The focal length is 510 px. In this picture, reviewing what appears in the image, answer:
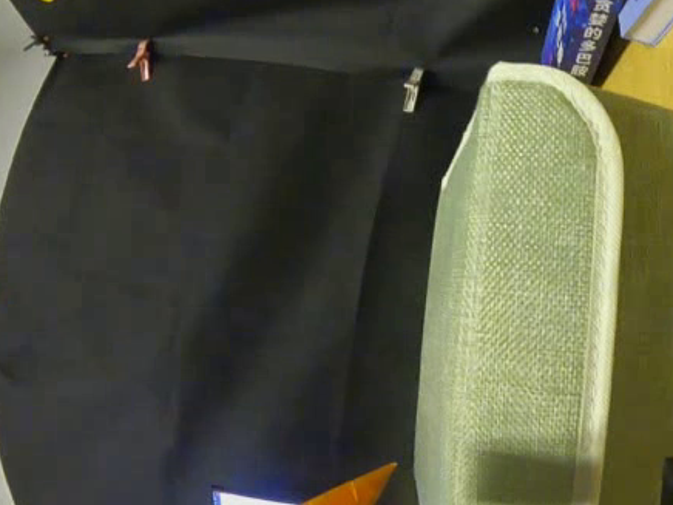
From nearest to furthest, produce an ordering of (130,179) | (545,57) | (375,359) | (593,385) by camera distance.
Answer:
(593,385)
(545,57)
(375,359)
(130,179)

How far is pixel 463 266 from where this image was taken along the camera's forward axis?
6.86 inches

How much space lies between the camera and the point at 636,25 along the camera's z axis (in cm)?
34.0

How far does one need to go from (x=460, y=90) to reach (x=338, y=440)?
2.938 ft

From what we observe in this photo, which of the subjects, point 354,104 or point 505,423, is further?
point 354,104

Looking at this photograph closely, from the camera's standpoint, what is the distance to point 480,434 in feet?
0.528

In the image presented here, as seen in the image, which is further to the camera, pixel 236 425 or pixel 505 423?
pixel 236 425

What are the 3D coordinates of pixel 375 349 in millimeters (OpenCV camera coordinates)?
(72, 221, 1004)

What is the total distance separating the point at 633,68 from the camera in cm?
40.3

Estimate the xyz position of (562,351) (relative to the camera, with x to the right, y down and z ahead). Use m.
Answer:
(0.076, 0.040, 0.158)

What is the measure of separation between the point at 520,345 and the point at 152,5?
4.100ft

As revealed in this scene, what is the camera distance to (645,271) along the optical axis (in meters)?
0.168

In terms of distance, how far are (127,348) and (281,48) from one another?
0.852m

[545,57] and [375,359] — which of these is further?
[375,359]

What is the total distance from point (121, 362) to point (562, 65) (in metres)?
1.111

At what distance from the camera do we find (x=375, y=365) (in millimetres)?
999

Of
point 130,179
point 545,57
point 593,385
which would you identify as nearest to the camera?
point 593,385

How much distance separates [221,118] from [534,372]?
113.3cm

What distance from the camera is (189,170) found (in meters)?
1.148

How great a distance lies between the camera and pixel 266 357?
104.3cm

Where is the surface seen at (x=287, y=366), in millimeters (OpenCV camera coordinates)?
(-112, 262, 1032)

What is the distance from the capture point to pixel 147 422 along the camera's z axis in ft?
3.514

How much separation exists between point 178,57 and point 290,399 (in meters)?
0.988
